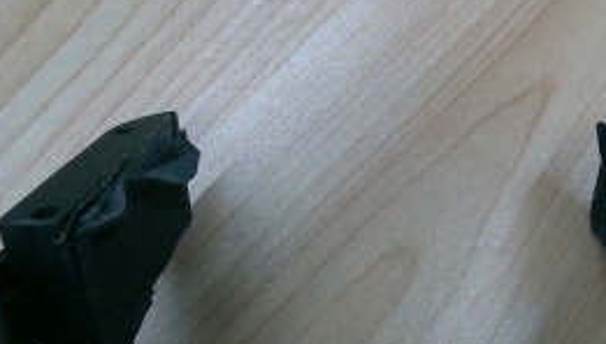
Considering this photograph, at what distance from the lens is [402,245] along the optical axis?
3.82 inches

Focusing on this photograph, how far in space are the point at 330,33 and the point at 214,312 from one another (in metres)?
0.066

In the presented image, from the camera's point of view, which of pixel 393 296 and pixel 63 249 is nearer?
pixel 63 249

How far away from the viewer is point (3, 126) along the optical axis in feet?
0.379

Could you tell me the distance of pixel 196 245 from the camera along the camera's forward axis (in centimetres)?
10.1

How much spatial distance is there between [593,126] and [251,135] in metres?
0.073

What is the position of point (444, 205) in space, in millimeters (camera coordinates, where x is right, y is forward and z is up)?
(28, 99, -7)

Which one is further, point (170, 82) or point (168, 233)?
point (170, 82)

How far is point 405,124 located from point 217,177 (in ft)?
0.134

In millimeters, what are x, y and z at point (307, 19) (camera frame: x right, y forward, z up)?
(1, 119, 36)

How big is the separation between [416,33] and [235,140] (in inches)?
1.91

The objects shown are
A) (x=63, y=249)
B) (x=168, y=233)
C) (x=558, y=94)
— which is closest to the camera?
(x=63, y=249)

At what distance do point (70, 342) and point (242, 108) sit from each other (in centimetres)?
5.9

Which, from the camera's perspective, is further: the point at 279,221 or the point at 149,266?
the point at 279,221

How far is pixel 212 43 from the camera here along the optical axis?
4.68 inches

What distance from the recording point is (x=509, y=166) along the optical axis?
10.1 centimetres

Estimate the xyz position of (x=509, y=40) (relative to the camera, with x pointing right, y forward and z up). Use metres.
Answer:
(0.048, 0.112, 0.031)

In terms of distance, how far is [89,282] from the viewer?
2.54 inches

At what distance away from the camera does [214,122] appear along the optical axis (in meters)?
0.111

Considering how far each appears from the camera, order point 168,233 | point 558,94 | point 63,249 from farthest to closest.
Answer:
point 558,94, point 168,233, point 63,249

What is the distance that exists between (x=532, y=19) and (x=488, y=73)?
1.9 cm

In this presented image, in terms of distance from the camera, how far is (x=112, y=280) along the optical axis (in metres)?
0.069

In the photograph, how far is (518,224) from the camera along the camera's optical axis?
96 mm
